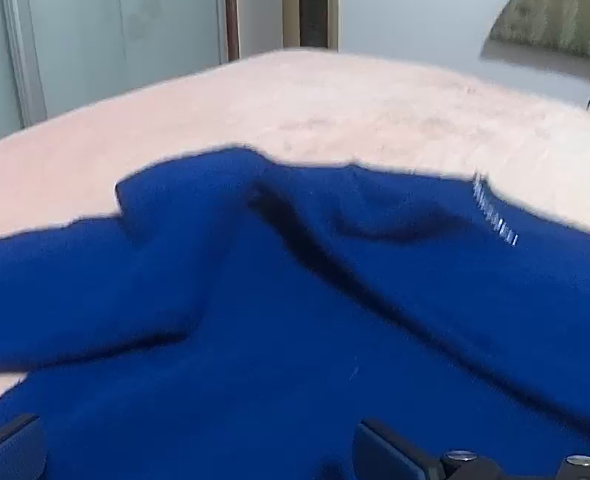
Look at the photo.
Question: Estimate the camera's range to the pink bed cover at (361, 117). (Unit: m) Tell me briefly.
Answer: Somewhere near 0.516 m.

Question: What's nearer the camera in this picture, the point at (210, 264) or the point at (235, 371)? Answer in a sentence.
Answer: The point at (235, 371) is in front.

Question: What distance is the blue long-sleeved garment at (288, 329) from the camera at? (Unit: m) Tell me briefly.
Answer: About 0.240 m.

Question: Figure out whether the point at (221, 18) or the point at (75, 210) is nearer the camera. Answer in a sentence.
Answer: The point at (75, 210) is in front.

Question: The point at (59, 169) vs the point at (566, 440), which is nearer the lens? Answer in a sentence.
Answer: It looks like the point at (566, 440) is nearer.

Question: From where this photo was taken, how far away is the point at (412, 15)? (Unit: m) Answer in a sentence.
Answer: The depth is 1.342 m.

